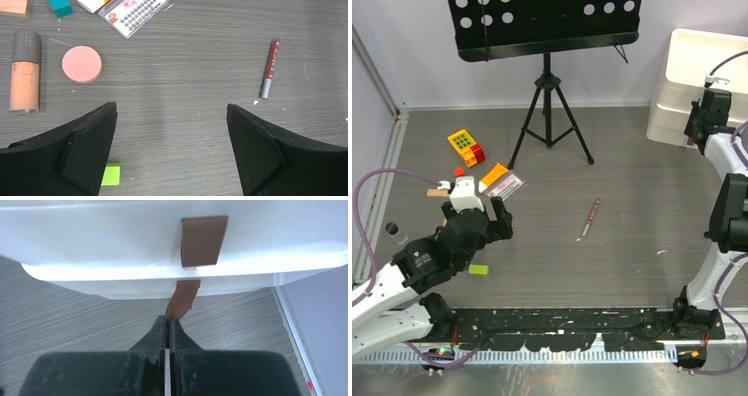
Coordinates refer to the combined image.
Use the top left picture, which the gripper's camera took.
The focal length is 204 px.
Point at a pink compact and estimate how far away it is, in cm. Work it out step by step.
Location: (81, 64)
Opposite edges: (61, 64), (101, 64)
Apparent size = 101 - 61 = 40 px
Real size ≈ 5.6 cm
Depth = focal length × real size / apparent size = 204 × 5.6 / 40 = 28.6 cm
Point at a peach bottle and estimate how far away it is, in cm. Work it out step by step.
Location: (24, 75)
Opposite edges: (23, 113), (27, 30)
Apparent size = √((27 - 23)² + (113 - 30)²) = 83 px
Real size ≈ 11.5 cm
Depth = focal length × real size / apparent size = 204 × 11.5 / 83 = 28.3 cm
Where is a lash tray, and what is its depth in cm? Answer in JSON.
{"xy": [135, 10], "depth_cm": 35.5}
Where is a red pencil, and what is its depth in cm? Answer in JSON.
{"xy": [270, 67], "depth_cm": 39.5}
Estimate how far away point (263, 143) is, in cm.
8.9
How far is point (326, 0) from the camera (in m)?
0.49
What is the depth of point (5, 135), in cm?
27.2
